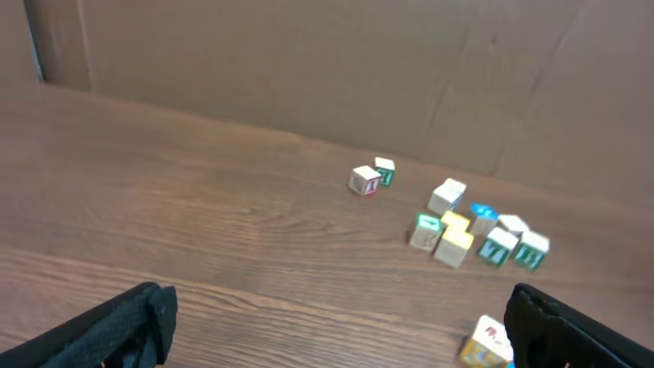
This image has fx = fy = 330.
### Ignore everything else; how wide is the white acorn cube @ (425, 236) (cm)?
2.9 cm

